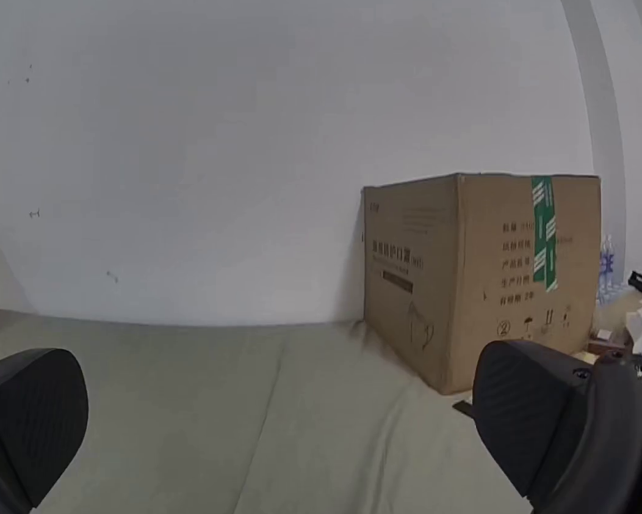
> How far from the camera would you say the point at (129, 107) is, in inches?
40.8 in
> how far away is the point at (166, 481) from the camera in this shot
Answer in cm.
43.9 cm
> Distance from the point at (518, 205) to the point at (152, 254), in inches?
44.6 in
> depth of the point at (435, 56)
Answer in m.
1.258 m
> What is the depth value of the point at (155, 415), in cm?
61.2 cm
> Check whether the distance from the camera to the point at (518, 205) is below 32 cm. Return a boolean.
false
